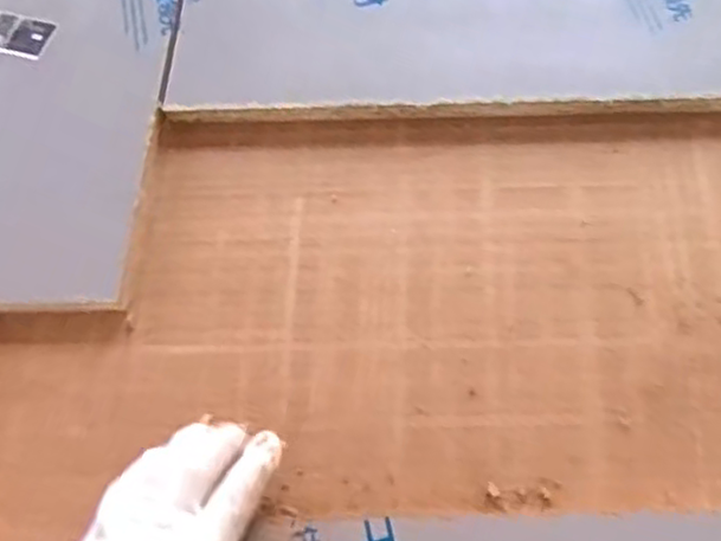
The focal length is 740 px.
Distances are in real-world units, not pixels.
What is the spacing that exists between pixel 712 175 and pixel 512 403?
23.7 centimetres

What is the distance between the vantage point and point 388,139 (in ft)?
1.978

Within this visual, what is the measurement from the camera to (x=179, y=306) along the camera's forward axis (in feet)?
1.878

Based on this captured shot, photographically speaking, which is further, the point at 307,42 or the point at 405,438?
the point at 307,42

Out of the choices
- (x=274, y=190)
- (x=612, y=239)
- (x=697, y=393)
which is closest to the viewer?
(x=697, y=393)

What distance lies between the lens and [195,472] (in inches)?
18.58

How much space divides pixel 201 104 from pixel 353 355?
247 millimetres

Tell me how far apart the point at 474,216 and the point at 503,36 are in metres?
0.163

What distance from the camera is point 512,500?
477 mm

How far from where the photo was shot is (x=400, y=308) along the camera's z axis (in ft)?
1.787

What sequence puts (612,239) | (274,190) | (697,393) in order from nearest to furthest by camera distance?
(697,393) → (612,239) → (274,190)

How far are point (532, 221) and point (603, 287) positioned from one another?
0.074 m

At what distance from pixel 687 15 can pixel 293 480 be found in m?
0.476

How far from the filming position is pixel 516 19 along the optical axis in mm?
613

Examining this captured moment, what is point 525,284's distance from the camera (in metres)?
0.535

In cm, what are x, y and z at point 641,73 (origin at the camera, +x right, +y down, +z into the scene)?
(22.6, -15.8, 57.2)

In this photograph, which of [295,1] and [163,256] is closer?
[163,256]

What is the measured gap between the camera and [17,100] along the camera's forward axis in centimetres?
65.0

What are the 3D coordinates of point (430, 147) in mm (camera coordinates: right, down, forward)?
(57, -99, 595)

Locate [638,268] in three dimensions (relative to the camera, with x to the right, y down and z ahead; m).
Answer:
(0.205, -0.001, 0.526)

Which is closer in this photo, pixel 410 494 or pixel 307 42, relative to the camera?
pixel 410 494

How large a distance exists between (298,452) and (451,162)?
0.813 feet

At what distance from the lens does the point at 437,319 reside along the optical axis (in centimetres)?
53.6
